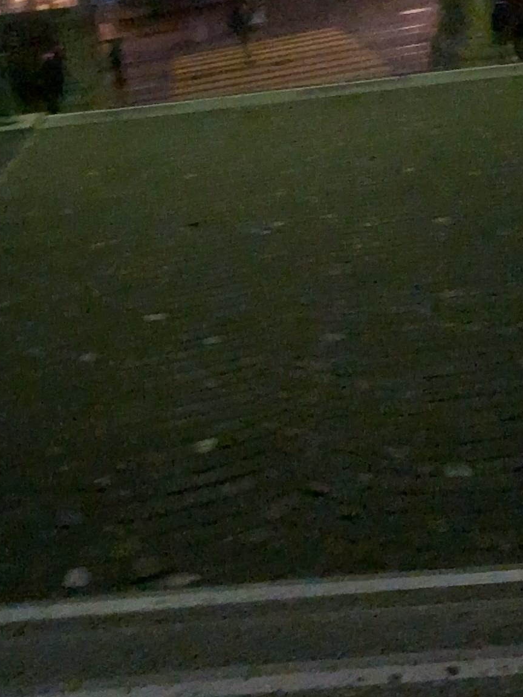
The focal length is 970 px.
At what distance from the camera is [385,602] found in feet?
7.78

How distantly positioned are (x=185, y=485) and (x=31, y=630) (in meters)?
1.02

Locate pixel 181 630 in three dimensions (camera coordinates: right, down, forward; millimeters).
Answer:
(-187, 659, 2234)

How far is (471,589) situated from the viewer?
2374mm

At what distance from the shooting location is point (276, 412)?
372cm

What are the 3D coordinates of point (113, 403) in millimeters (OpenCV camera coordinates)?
(-605, 225, 3914)

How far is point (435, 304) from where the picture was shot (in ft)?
15.1

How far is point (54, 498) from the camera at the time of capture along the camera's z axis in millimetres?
3282

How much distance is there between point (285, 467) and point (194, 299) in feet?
5.66

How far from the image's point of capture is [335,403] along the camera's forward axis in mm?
3758

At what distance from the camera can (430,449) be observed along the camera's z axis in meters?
3.41

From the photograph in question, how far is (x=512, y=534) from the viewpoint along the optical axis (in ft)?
9.48

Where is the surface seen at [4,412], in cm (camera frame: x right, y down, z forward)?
(-106, 26, 392)

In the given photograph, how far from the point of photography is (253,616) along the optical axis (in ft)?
7.58
